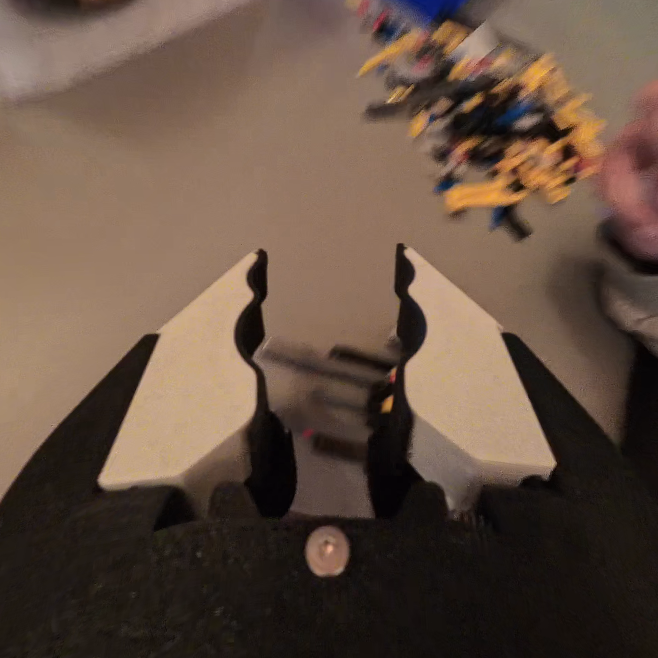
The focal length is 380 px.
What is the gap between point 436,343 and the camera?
9.0 cm

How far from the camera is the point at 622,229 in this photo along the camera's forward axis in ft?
0.656

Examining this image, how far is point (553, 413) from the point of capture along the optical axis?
0.074 m

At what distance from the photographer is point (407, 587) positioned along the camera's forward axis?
0.050m

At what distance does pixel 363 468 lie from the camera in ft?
0.705

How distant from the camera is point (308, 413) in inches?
8.45

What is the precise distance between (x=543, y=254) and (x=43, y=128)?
0.368 metres

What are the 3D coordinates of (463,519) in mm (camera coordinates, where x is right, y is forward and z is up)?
(24, 71, -33)

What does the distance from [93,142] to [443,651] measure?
279 mm

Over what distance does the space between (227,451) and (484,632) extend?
44 millimetres

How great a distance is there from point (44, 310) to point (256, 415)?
0.569 feet

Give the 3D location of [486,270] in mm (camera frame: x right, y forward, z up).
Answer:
(122, 288, 47)

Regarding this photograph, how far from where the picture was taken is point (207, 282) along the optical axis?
8.63 inches

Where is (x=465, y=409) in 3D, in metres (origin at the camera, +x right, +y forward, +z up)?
(0.027, 0.076, -0.015)

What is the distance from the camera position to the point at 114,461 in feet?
0.223

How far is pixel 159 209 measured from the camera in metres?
0.222

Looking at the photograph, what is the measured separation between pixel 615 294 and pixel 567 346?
2.36 inches
